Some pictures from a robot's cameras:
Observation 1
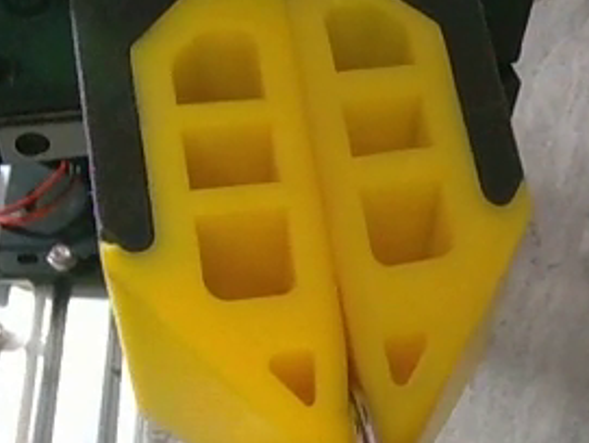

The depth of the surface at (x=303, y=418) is 9.0 centimetres.
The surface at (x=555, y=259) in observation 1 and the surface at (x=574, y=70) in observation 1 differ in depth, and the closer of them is the surface at (x=555, y=259) in observation 1.
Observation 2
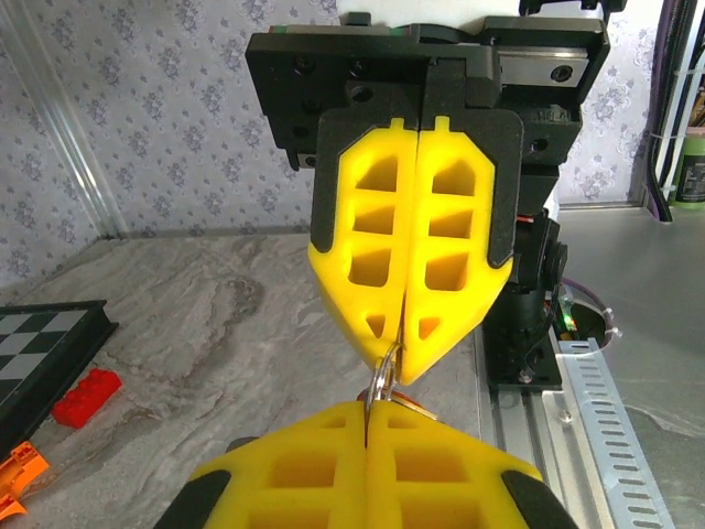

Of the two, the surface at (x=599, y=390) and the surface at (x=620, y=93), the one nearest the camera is the surface at (x=599, y=390).
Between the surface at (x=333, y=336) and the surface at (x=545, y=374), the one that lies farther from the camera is the surface at (x=333, y=336).
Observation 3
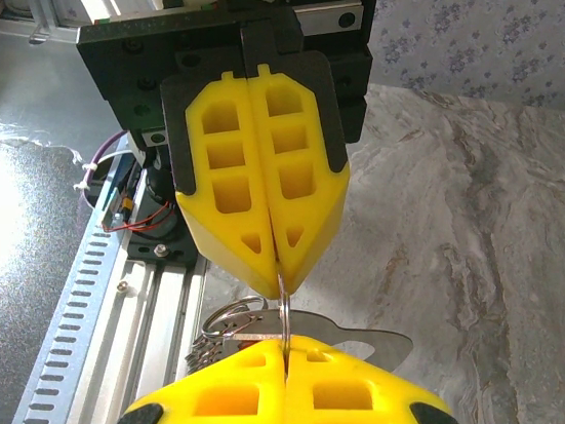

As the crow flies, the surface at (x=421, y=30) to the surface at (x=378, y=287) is 43.8 centimetres.
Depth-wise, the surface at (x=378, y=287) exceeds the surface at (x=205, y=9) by 29.2 centimetres.
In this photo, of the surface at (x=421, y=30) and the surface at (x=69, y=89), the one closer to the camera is the surface at (x=69, y=89).
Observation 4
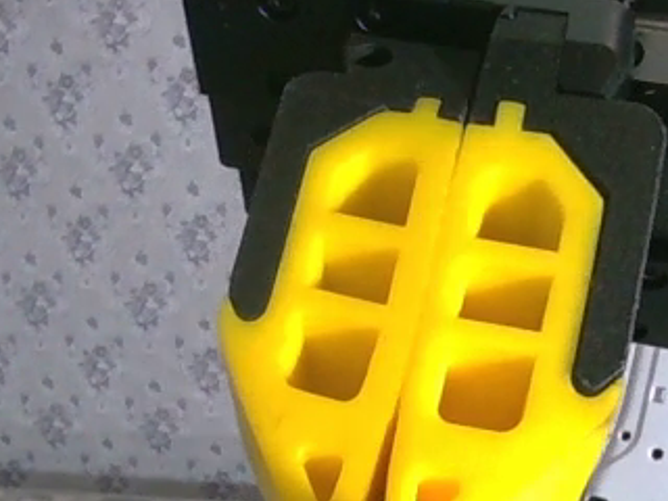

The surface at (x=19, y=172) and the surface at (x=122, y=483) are 32.8 centimetres apart.
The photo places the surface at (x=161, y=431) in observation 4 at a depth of 81.5 centimetres.
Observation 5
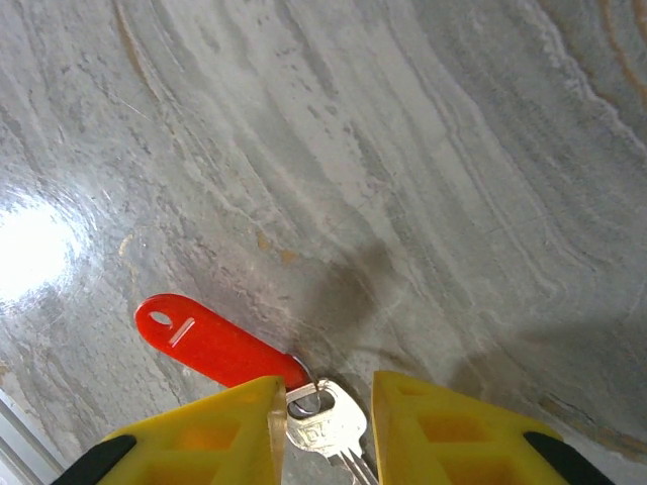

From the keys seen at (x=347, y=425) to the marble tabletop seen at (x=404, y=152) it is 7.4 centimetres.
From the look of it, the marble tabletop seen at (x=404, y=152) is 7.9 centimetres from the camera.
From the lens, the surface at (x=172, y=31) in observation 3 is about 12.5 centimetres away.
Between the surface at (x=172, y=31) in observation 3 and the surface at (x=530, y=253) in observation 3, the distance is 50.1 centimetres.
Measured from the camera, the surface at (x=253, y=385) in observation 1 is 9.0 centimetres away.
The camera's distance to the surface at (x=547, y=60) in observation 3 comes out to 66.8 centimetres.
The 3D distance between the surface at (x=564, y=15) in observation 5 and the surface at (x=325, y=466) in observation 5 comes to 12.2 centimetres.
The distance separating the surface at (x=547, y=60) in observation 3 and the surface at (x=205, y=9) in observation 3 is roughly 73.8 centimetres.
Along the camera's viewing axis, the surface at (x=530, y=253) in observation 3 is 48.2 centimetres out.
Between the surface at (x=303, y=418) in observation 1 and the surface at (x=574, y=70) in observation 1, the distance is 53.3 centimetres.
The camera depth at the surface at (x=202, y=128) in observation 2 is 77.7 centimetres.
